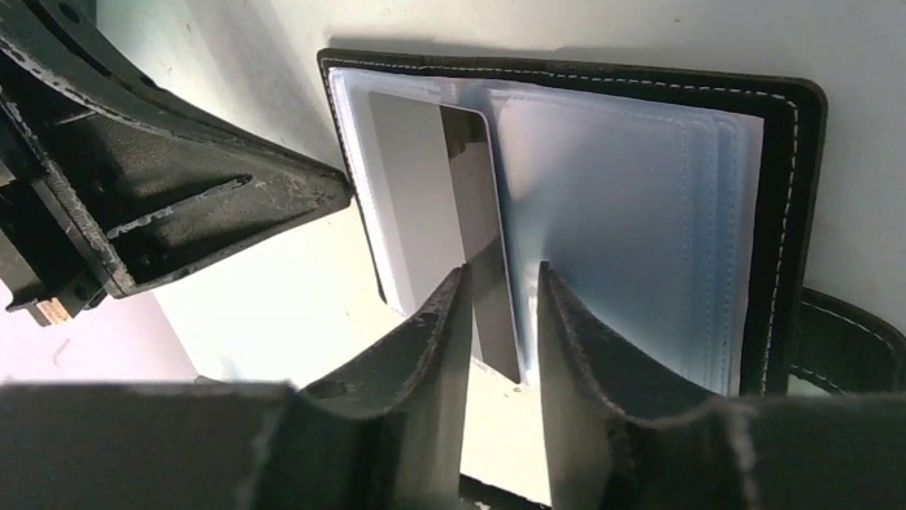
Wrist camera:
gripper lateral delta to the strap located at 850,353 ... right by 6 cm
